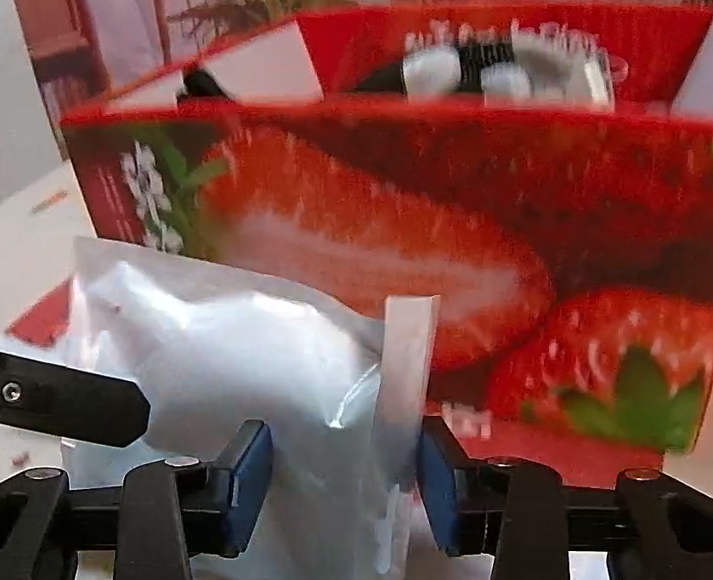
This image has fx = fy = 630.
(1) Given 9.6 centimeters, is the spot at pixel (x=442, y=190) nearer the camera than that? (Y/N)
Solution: N
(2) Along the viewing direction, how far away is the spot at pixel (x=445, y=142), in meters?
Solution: approx. 0.192 meters
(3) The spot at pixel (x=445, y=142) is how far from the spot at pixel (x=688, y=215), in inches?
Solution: approx. 3.0 inches
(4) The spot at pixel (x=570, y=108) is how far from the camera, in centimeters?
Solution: approx. 16.7 centimeters
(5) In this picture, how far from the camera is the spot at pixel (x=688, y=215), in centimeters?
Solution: approx. 16.3 centimeters
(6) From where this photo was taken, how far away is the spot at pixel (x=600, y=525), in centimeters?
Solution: approx. 8.2 centimeters
